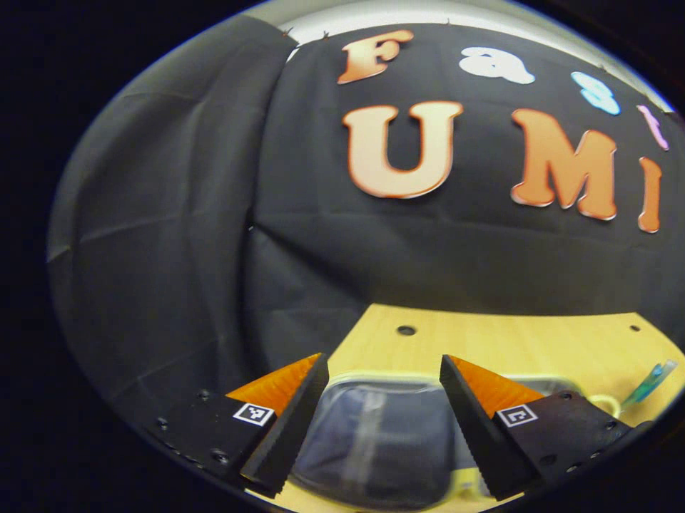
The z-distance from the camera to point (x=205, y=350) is 0.584 m.
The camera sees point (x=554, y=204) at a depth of 0.409 m.
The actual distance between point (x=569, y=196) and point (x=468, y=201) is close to 0.316 m.
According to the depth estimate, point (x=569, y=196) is 0.368 m from the camera.
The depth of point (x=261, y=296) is 0.800 m.
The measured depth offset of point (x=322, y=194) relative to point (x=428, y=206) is 0.109 m.
